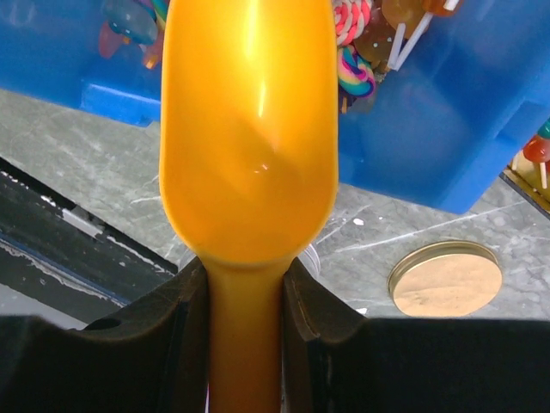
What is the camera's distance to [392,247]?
0.932 feet

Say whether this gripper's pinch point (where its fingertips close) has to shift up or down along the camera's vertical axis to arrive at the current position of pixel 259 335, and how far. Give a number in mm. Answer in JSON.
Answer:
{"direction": "down", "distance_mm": 21}

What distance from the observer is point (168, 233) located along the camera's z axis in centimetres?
27.9

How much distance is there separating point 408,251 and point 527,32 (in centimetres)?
20.5

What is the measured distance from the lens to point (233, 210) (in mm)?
116

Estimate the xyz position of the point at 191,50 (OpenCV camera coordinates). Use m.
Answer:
(-0.027, -0.051, 0.120)

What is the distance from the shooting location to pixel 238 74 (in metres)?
0.121

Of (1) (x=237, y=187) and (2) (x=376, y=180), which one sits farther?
(2) (x=376, y=180)

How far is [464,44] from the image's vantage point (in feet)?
0.399

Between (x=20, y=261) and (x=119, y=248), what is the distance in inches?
3.36

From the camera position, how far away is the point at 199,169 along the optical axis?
11.8 centimetres

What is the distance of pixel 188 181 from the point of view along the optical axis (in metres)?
0.117

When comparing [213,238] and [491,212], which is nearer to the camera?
[213,238]

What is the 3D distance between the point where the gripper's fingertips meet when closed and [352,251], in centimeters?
15.7

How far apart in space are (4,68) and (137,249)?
20.6 centimetres

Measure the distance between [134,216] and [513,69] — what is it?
0.785 ft

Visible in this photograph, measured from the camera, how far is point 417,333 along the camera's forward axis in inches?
1.30

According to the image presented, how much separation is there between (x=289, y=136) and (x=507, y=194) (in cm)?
19.8

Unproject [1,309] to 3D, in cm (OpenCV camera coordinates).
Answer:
(-25.6, 9.6, 33.7)

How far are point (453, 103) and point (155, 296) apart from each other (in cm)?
10.8

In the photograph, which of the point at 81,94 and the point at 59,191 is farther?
the point at 59,191

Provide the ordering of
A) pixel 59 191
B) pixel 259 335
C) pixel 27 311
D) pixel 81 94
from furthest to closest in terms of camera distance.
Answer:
pixel 27 311, pixel 59 191, pixel 81 94, pixel 259 335

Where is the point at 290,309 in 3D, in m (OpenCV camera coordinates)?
(0.003, 0.023, 0.084)

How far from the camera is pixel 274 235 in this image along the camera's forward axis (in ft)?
0.377

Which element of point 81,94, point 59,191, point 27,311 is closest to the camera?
point 81,94

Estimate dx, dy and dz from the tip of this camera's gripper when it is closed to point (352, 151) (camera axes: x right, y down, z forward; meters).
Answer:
(0.046, -0.043, 0.023)

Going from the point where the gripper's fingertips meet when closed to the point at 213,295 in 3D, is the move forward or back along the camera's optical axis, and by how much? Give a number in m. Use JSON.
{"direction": "back", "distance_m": 0.037}
